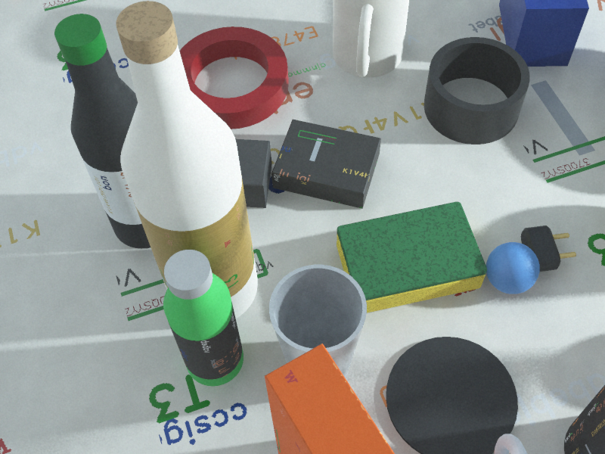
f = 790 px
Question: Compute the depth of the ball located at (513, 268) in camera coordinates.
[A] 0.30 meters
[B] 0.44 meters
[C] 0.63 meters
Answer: C

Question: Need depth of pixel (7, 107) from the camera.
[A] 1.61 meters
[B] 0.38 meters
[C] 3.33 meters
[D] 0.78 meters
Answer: D

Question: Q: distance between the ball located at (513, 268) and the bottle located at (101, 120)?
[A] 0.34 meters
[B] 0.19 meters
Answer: A

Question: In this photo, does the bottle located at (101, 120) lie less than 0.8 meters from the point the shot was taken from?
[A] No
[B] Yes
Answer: B

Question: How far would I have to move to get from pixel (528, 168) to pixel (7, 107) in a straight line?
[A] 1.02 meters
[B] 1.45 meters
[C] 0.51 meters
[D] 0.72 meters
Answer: C

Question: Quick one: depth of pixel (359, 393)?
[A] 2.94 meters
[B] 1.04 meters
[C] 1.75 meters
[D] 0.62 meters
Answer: D

